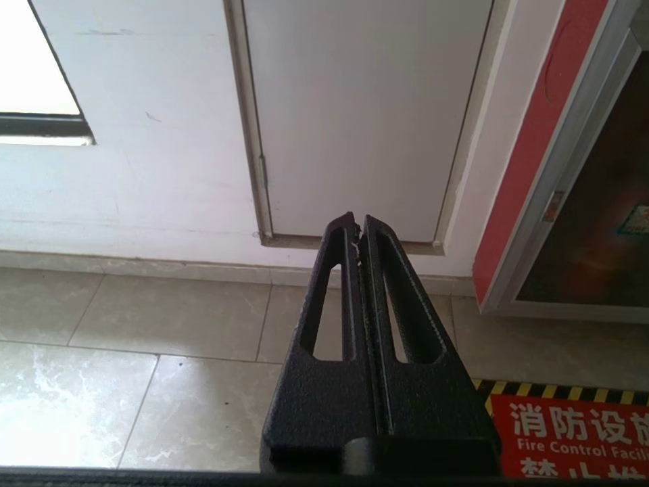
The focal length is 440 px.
Comparing the point at (620,299) with the point at (9,326), the nearer to the camera is the point at (620,299).
The red floor sign at (595,439) lies at roughly 1.128 m from the camera.
Depth comparison of the point at (399,122) and the point at (228,383): the farther is the point at (228,383).
The real-world distance between the point at (620,299) and the red floor sign at (595,439) is approximately 0.368 m.
In the real scene, the point at (9,326) and the point at (228,383) are separated by 0.746 m, point to point.
Relative to the camera, the point at (621,132) sits at a depth of 0.799 m.
The z-distance from the camera to the point at (176,360) is 1.286 m.
